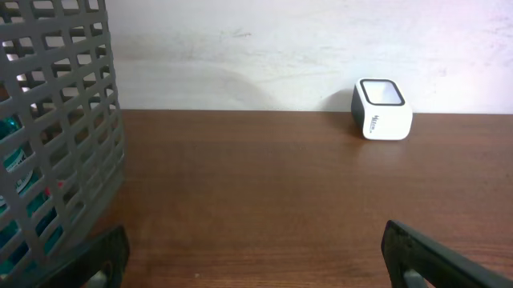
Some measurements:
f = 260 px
Hey, how wide's the white barcode scanner? Answer: 11.7cm.
Depth estimate for the white barcode scanner, please. Answer: 48.2cm.
